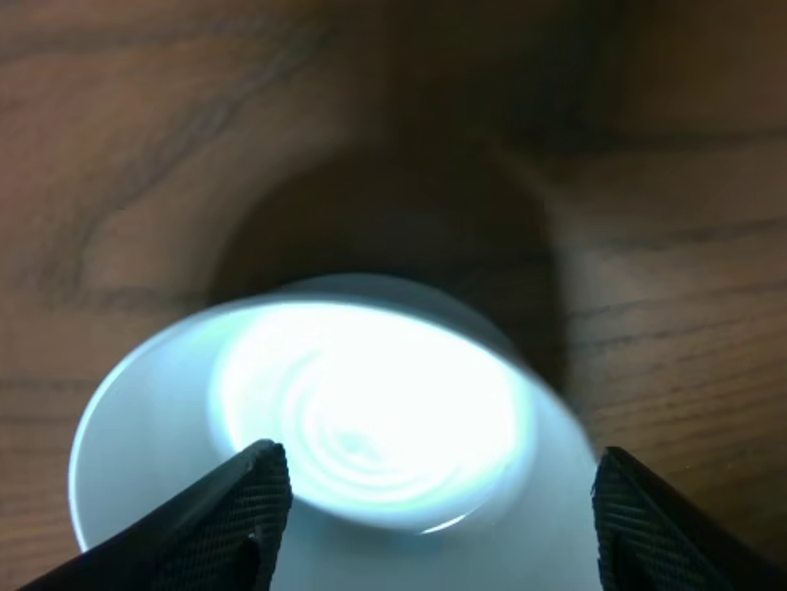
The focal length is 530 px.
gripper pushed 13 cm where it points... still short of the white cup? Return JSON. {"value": false}
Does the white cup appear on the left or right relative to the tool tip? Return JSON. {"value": "left"}
